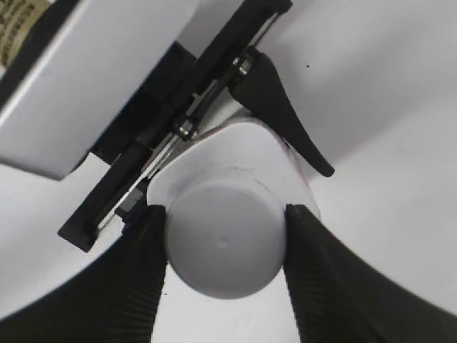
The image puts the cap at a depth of 104 mm.
